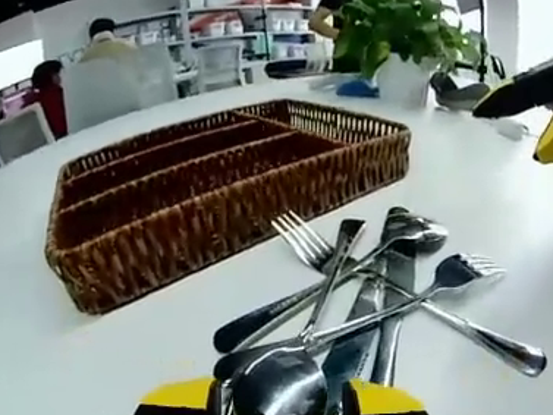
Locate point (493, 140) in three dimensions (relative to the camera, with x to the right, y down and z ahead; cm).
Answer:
(38.8, -12.8, 44.8)

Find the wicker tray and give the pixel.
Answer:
(225, 181)

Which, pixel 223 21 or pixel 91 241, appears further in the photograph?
pixel 223 21

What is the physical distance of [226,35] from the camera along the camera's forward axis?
3876 mm

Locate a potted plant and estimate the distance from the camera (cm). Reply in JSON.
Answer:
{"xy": [401, 34], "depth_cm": 57.9}

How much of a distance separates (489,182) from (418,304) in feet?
0.761

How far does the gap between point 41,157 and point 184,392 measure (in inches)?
32.63

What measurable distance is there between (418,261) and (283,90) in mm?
850

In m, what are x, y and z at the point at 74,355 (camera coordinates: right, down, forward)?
(-0.124, 0.087, 0.142)

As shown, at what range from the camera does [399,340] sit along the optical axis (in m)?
0.146

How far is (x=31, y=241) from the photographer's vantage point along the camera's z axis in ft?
0.886

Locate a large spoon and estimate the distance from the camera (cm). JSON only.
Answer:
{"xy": [272, 401], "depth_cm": 11.5}

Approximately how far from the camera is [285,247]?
0.735 ft

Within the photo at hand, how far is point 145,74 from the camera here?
1064mm

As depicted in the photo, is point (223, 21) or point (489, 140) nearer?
point (489, 140)

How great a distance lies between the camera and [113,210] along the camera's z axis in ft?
0.798

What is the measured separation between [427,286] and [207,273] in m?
0.147

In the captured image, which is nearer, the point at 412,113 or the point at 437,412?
the point at 437,412

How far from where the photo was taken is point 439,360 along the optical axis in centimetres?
13.1

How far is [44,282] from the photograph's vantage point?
20.6cm
